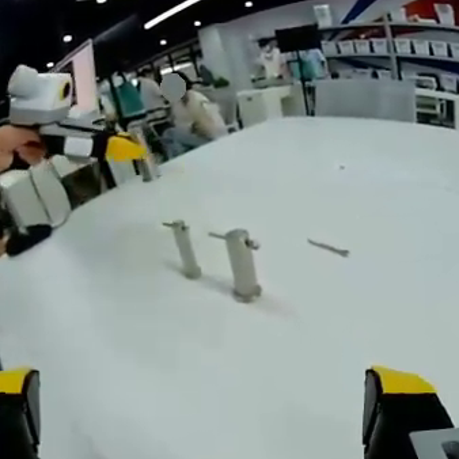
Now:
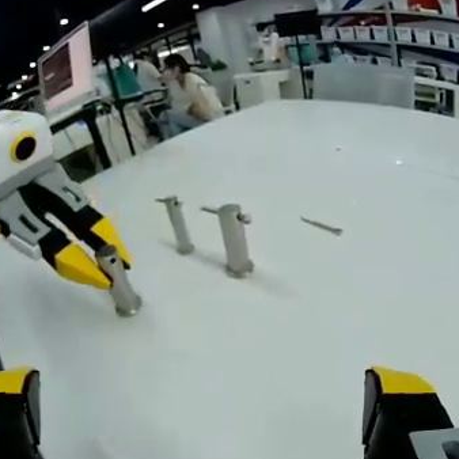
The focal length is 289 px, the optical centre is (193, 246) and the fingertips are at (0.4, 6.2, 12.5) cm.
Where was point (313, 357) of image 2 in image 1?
[319, 379]
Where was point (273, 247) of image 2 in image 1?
[280, 270]
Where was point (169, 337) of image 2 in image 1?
[174, 359]
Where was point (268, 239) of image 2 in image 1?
[275, 261]
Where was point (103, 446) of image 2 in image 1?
out of view
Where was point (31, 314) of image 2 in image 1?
[36, 330]
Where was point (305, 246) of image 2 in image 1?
[311, 268]
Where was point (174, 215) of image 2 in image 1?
[181, 239]
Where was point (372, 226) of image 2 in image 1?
[378, 243]
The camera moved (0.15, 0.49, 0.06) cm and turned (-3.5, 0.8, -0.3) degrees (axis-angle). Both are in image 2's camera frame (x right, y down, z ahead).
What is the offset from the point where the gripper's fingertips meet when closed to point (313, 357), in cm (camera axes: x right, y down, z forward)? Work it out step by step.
In image 1: (319, 379)
Lens distortion: too large to triangulate
Depth by eye ~ 17.1 cm
Right of the camera ~ 8.0 cm
Down from the camera ~ 7.4 cm
From the fingertips = (right, down, depth) - fingertips = (8.0, 7.4, 17.1) - (0.4, 6.2, 12.5) = (7.6, 1.2, 4.6) cm
Would closing now pinch that exact spot? no
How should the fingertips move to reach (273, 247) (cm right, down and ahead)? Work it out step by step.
In image 1: (280, 270)
Lens distortion: small
With the camera's turn undone = (280, 270) rotated by (3.5, -0.8, 0.3) degrees = (275, 253)
Disparity in y = 253 - 247 = 6 px, too small to triangulate
Depth by eye ~ 27.8 cm
Right of the camera ~ 7.9 cm
Down from the camera ~ 0.1 cm
From the fingertips = (right, down, depth) - fingertips = (7.9, 0.1, 27.8) - (0.4, 6.2, 12.5) = (7.5, -6.1, 15.3) cm
Would closing now pinch that exact spot? no
